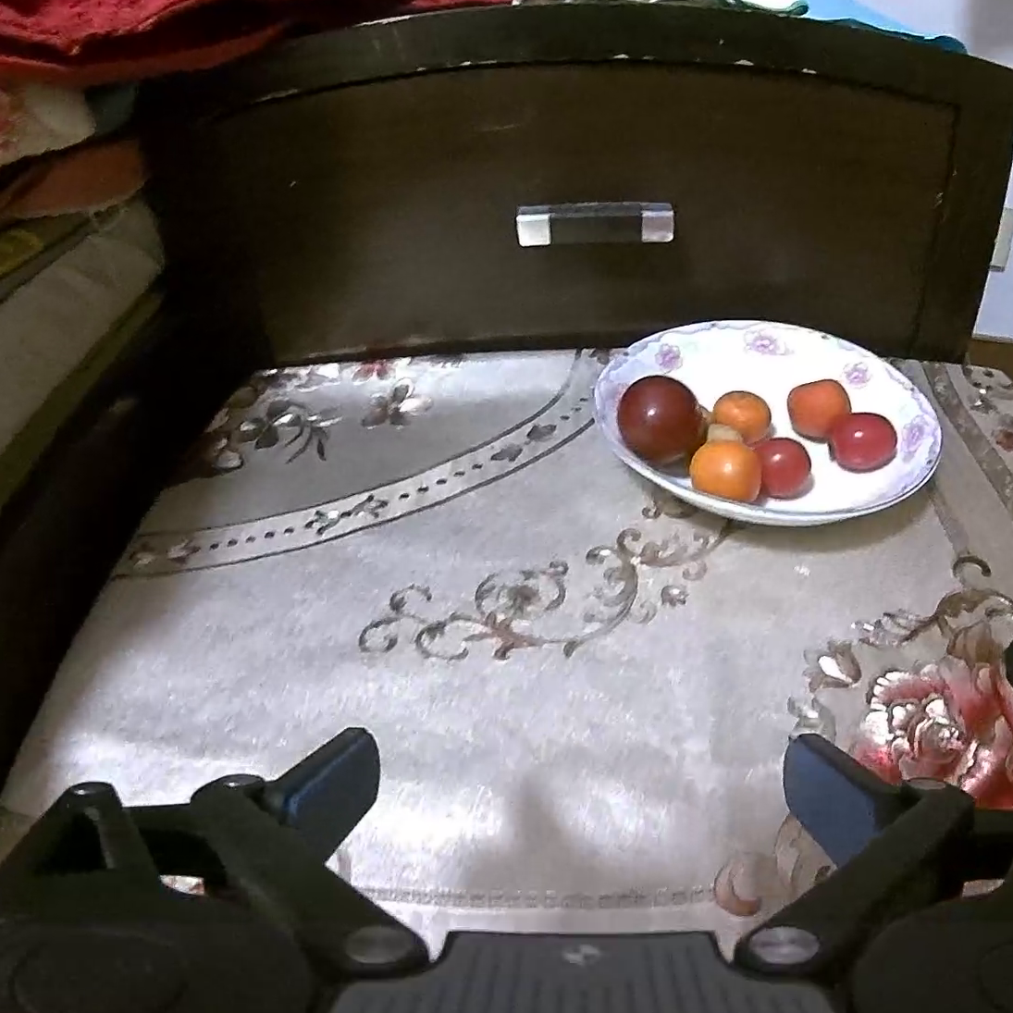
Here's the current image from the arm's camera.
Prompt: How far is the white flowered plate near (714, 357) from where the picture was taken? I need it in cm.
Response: 38.7 cm

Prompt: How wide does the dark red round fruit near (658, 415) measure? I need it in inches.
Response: 1.5 in

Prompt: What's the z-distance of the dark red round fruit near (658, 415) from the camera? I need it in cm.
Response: 29.9 cm

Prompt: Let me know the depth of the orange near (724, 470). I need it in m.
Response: 0.291 m

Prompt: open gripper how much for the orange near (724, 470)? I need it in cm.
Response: 3.2 cm

